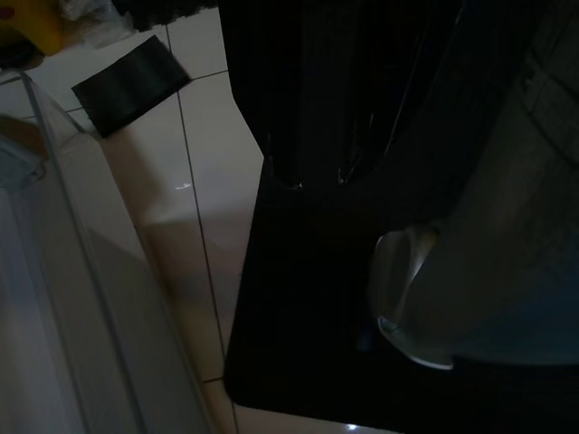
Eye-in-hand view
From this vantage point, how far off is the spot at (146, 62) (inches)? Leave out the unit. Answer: 23.9
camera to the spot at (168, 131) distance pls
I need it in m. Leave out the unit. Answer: 0.611
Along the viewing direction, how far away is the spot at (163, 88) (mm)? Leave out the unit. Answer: 618
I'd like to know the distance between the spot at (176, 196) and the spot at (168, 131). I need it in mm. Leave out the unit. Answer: 109
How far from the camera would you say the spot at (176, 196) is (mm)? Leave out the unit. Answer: 620
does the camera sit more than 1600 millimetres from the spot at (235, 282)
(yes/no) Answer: no
